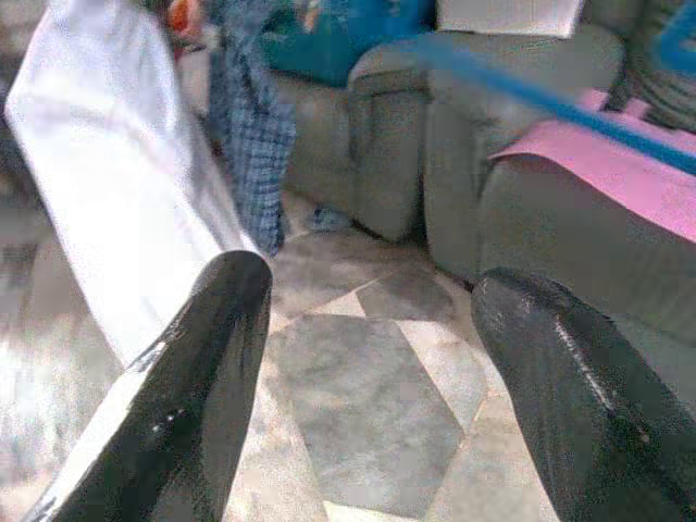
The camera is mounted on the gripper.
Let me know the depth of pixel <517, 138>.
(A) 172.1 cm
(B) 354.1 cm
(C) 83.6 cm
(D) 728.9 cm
C
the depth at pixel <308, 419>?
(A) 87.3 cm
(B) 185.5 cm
A
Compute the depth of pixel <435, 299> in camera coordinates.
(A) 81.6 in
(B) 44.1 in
B
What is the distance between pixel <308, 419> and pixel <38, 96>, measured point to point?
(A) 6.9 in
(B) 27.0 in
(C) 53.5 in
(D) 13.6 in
B
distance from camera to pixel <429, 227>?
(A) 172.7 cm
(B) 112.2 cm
B
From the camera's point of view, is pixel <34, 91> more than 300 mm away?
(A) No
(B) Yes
B
